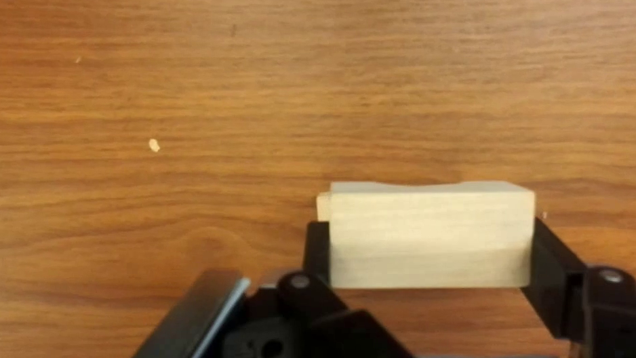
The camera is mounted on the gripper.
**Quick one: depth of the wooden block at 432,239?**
About 5.9 inches.

